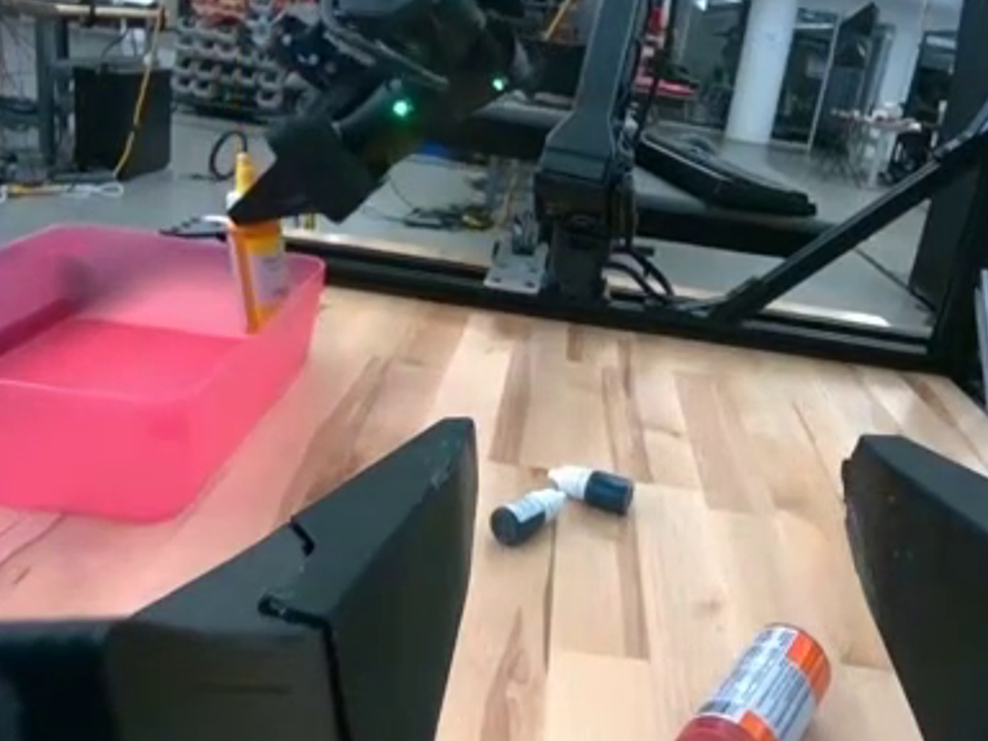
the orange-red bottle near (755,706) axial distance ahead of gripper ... 0.125 metres
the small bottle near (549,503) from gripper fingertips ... 0.338 metres
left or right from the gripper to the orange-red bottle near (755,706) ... Right
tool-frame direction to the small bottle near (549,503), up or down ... Down
